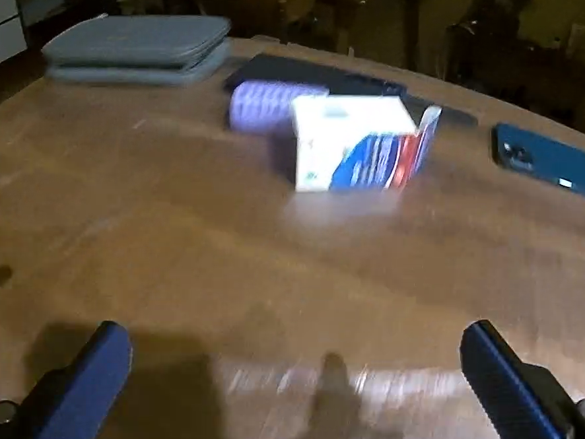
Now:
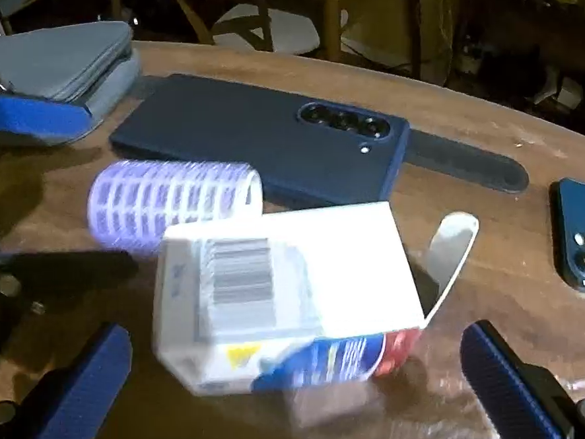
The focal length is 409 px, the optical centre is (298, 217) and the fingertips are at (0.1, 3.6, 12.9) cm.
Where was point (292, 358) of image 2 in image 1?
[357, 147]
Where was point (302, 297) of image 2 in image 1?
[362, 118]
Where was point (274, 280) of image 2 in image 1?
[348, 114]
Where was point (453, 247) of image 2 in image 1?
[429, 120]
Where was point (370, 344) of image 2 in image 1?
[393, 146]
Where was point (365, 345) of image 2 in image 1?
[391, 145]
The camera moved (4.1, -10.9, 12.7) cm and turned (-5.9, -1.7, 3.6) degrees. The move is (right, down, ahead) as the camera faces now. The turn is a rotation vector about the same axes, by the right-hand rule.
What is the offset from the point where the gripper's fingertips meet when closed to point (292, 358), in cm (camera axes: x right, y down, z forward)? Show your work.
In image 1: (357, 147)
Lens distortion: small
Without the rotation = (357, 147) rotated by (5.9, 1.7, -3.6) degrees = (365, 98)
Disparity in y = 98 - 358 = -260 px
Pixels from centre = 98 - 217 = -119 px
Depth = (focal length * move down - pixels from centre * move ahead) / disparity = (409 * (-10.9) - (-119) * 12.7) / (-260) = (-4458.1 - (-1511.3)) / (-260) = -2946.8 / (-260) = 11.3 cm
Right of the camera: about -0.2 cm
Down from the camera: about 4.1 cm
Offset = (right, down, depth) - fingertips = (-0.2, 4.1, 11.3) - (0.1, 3.6, 12.9) = (-0.3, 0.5, -1.6) cm
Is that point where the fingertips would close? yes
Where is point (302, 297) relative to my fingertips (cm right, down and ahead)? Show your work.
In image 1: (362, 118)
Lens distortion: small
Without the rotation = (362, 118) rotated by (5.9, 1.7, -3.6) degrees = (369, 67)
Disparity in y = 67 - 297 = -230 px
Pixels from centre = 67 - 217 = -150 px
Depth = (focal length * move down - pixels from centre * move ahead) / disparity = (409 * (-10.9) - (-150) * 12.7) / (-230) = (-4458.1 - (-1905)) / (-230) = -2553.1 / (-230) = 11.1 cm
Right of the camera = (x - centre x) * depth / focal length = (302 - 298) * 11.1 / 409 = 0.1 cm
Down from the camera = (y - centre y) * depth / focal length = (297 - 217) * 11.1 / 409 = 2.2 cm
Offset = (right, down, depth) - fingertips = (0.1, 2.2, 11.1) - (0.1, 3.6, 12.9) = (0.0, -1.4, -1.8) cm
Is that point where the fingertips would close? no
